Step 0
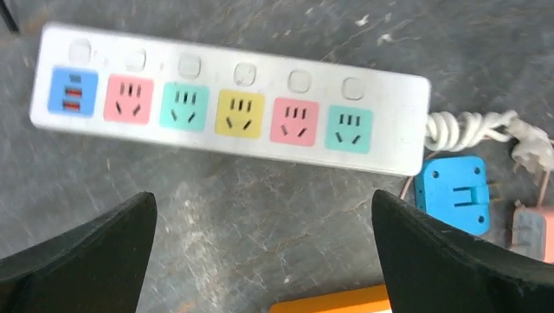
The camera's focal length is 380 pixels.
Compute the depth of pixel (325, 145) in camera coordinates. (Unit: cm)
Estimated at 28.4 centimetres.

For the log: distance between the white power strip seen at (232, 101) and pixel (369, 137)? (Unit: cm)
Estimated: 10.7 centimetres.

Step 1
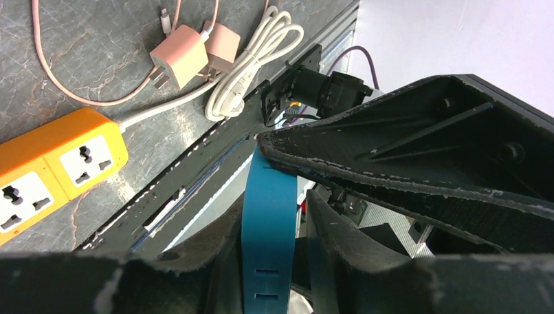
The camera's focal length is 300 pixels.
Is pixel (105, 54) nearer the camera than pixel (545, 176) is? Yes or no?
no

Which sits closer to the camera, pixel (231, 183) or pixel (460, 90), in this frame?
Pixel (460, 90) is nearer the lens.

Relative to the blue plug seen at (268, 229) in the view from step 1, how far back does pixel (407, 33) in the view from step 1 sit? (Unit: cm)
It's 59.5 centimetres farther away.

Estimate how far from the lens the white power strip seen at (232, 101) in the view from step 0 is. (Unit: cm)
The white power strip seen at (232, 101) in the view from step 0 sits about 28.1 centimetres away.

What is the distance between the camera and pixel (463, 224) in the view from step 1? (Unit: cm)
Depth: 7.8 centimetres.

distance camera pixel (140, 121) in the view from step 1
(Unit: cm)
Approximately 28.4 centimetres.

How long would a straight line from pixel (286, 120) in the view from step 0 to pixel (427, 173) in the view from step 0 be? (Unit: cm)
My estimate is 12.1 centimetres.

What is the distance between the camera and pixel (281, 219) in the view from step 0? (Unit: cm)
Looks like 31.1 centimetres.

